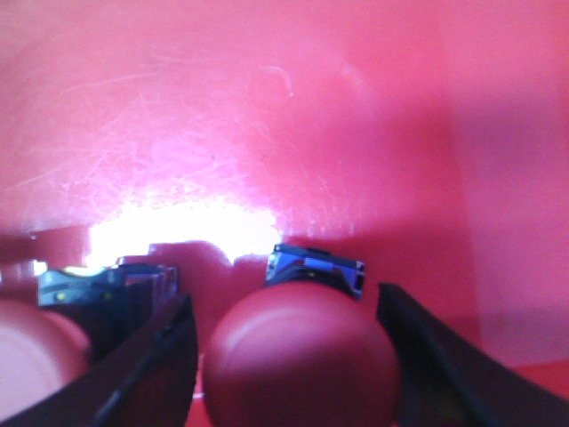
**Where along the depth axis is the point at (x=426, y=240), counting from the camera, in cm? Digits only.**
15.7

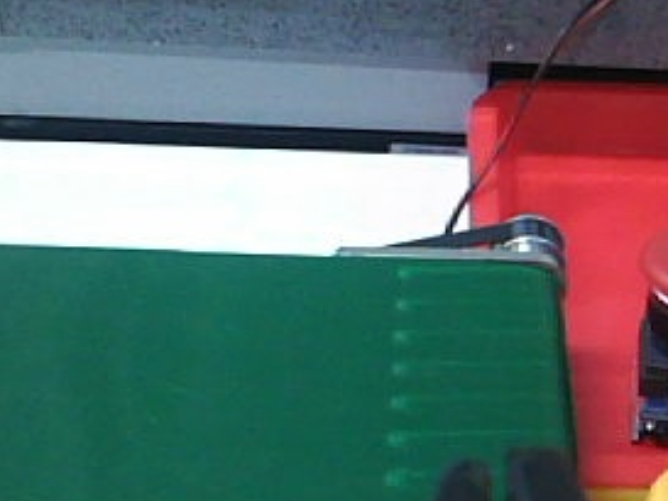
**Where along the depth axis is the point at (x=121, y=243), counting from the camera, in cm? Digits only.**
54.5

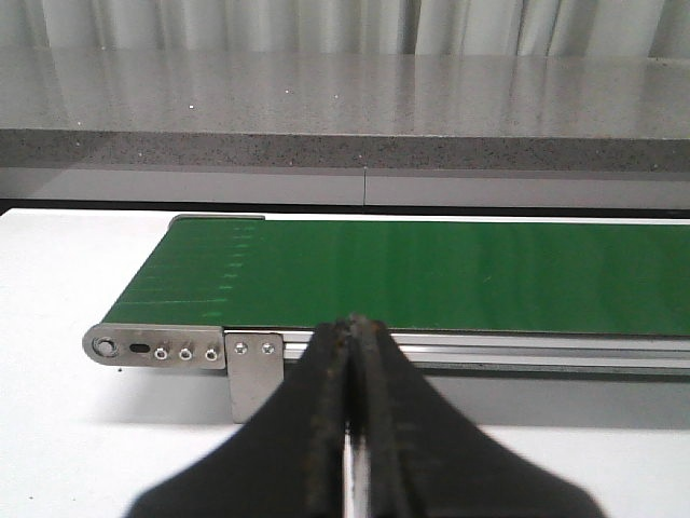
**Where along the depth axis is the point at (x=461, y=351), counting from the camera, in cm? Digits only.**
30.9

